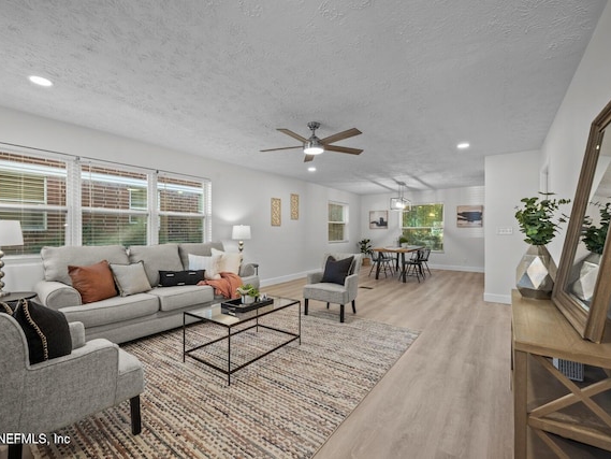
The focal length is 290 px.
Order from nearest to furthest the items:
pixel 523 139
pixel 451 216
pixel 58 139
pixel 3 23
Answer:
pixel 3 23 < pixel 58 139 < pixel 523 139 < pixel 451 216

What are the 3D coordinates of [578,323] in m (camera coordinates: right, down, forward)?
(1.19, 0.41, 1.29)

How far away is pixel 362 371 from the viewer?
8.47 ft

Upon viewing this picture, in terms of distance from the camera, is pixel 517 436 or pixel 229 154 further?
pixel 229 154

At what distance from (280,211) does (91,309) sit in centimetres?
463

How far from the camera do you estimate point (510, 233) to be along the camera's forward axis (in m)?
4.87

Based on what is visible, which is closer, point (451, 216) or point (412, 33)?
point (412, 33)

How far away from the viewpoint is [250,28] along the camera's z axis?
1.93m

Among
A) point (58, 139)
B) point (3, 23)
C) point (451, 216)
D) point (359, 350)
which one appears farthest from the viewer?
point (451, 216)

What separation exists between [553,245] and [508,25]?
8.48 ft

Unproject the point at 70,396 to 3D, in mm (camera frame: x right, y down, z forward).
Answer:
(-1233, 870, 1465)

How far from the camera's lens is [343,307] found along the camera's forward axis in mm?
3872

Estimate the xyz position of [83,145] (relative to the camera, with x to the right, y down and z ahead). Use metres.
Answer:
(-2.99, -1.12, 3.76)

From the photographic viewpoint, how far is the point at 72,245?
12.1ft

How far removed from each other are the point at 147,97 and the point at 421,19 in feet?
8.49

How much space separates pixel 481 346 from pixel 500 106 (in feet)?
8.49

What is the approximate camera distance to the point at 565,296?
161cm

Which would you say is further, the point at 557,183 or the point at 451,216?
the point at 451,216

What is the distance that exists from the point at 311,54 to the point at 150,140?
3.17 m

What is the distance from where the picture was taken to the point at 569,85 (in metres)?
2.66

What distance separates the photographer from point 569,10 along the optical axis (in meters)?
1.77

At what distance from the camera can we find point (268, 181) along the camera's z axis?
6637mm

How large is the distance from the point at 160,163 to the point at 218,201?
4.06 ft
